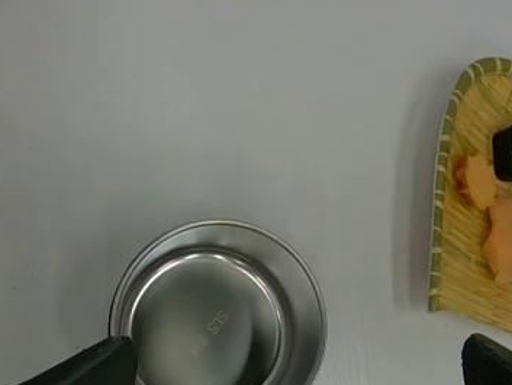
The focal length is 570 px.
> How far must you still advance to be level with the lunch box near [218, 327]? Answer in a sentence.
The remaining forward travel before the fingers are even with the lunch box near [218, 327] is 12.6 cm.
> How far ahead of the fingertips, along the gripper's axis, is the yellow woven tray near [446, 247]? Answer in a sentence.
Projected onto the approach axis, the distance from the fingertips to the yellow woven tray near [446, 247] comes to 19.2 cm.
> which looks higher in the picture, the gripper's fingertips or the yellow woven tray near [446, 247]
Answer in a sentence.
In the picture, the yellow woven tray near [446, 247] appears higher than the gripper's fingertips.
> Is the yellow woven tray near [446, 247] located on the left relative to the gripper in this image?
Nope.
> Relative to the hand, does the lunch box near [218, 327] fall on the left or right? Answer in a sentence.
Measured against the claw, the lunch box near [218, 327] lies left.
